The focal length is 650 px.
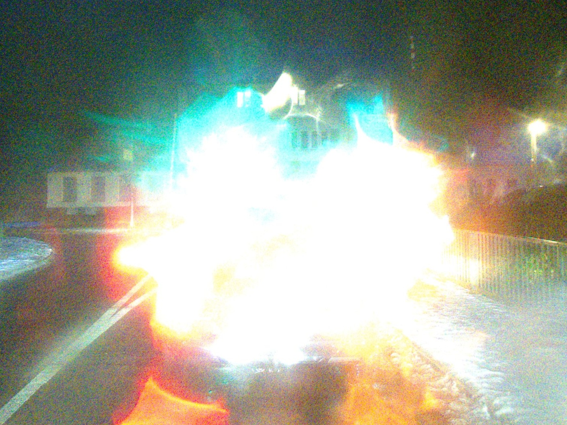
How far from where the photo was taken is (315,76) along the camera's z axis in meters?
48.7

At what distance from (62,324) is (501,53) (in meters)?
9.38

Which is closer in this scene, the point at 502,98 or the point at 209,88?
the point at 502,98

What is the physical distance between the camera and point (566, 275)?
744 cm

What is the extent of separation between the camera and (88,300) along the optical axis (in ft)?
34.0

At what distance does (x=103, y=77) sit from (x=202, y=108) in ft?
75.1

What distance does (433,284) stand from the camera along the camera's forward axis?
1116cm

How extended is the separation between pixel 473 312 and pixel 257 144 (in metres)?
41.6

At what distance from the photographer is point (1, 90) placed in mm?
65327

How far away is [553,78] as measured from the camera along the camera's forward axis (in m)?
16.1

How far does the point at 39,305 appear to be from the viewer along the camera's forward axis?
9.73 m

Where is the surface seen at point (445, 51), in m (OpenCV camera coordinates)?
(3.18, -3.02, 12.84)

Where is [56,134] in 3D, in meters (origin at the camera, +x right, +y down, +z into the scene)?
(-23.55, -7.73, 66.45)

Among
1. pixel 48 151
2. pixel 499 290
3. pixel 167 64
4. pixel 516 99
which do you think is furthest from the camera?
pixel 167 64

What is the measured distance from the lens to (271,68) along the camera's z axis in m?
51.3

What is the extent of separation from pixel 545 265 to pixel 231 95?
4321 cm

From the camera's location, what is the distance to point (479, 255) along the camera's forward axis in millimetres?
10365

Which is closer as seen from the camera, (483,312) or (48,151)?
(483,312)

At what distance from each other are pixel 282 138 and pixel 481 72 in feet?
116

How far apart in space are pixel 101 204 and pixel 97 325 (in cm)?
4322

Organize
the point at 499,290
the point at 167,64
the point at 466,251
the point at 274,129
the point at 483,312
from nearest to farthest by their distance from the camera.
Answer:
the point at 483,312 < the point at 499,290 < the point at 466,251 < the point at 274,129 < the point at 167,64

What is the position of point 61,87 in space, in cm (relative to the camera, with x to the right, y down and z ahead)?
(-2249, -1203, 6469)
